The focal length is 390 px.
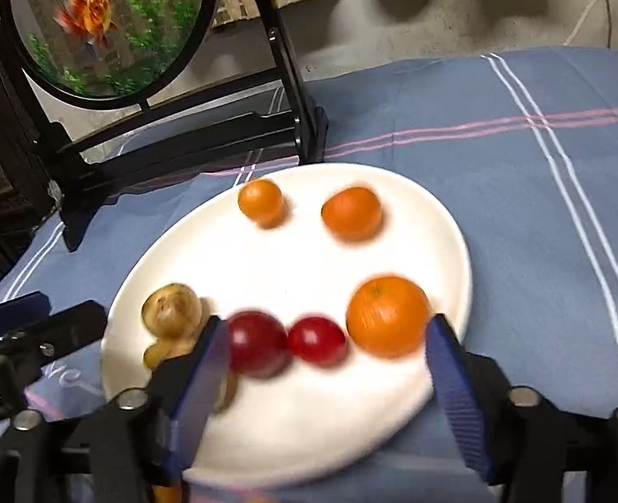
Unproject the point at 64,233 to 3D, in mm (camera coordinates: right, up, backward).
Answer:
(-327, 18, -440)

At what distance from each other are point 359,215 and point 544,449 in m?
0.209

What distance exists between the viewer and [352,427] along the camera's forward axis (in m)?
0.179

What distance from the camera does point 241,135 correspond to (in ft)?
1.298

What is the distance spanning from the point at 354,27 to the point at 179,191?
27.65 inches

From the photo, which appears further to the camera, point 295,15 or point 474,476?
point 295,15

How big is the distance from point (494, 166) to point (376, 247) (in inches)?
4.71

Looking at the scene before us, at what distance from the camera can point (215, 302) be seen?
0.283 metres

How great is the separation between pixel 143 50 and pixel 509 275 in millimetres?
391

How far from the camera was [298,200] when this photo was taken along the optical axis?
318 mm

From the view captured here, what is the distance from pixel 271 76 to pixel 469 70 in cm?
24.2

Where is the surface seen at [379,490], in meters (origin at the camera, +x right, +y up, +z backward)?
(0.032, -0.117, -0.160)

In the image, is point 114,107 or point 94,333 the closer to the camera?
point 94,333

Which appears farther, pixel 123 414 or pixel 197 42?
pixel 197 42

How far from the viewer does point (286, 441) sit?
0.623 ft

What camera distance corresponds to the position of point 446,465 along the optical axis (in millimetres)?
156

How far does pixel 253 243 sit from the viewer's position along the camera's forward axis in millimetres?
313

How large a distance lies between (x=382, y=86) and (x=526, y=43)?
63.9cm

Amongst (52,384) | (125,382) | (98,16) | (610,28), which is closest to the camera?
(125,382)

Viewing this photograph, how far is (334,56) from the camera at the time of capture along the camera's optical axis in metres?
0.928

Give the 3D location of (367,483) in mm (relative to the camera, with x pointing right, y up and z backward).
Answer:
(27, -115, -164)

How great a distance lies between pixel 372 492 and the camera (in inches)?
6.31

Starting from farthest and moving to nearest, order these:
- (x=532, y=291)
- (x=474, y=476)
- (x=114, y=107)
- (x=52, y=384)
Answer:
(x=114, y=107), (x=52, y=384), (x=532, y=291), (x=474, y=476)
